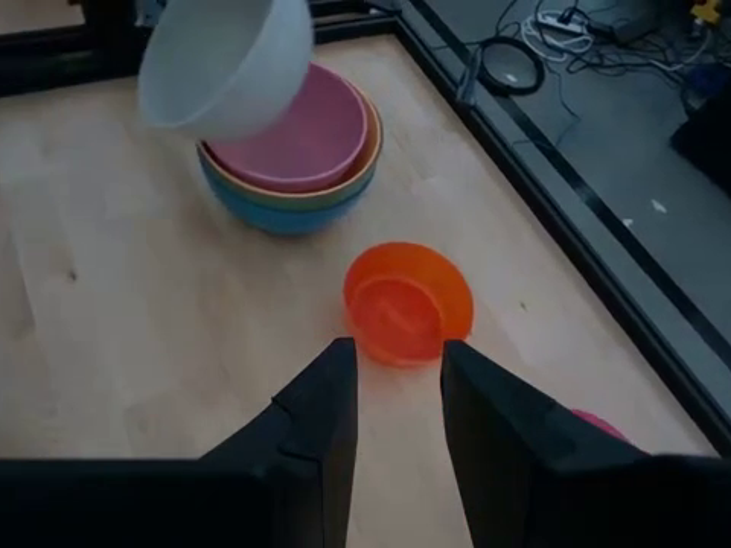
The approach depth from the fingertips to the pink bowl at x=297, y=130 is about 0.39 meters.
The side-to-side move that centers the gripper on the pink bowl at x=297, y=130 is 0.06 meters to the left.
